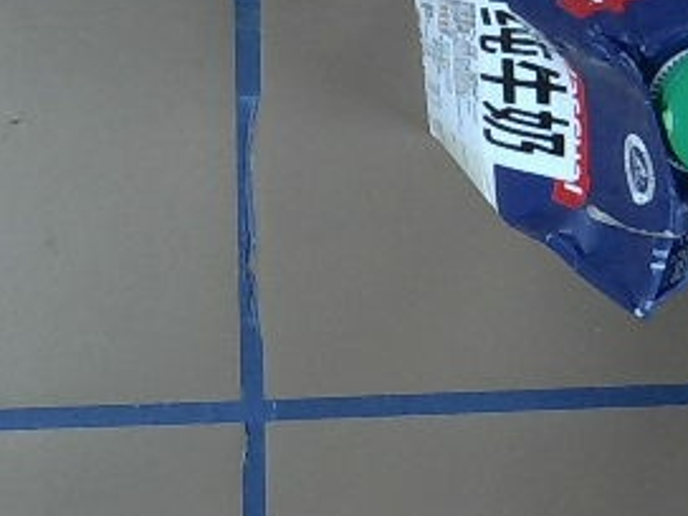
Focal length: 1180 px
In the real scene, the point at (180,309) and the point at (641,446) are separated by 21.1 cm, point to point.
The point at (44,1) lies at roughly 44.1 cm from the camera.
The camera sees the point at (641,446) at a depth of 53.7 cm.
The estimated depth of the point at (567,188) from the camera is 33.7 cm.
